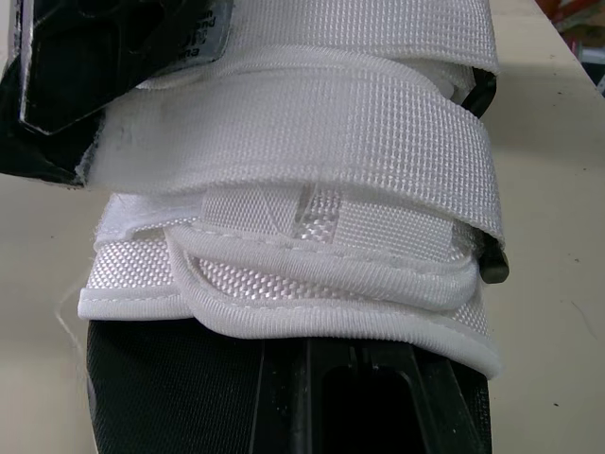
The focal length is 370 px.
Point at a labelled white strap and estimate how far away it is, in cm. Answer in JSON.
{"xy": [362, 122], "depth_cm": 6.6}
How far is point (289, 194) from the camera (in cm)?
6.3
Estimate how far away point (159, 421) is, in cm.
7.4
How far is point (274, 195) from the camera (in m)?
0.06
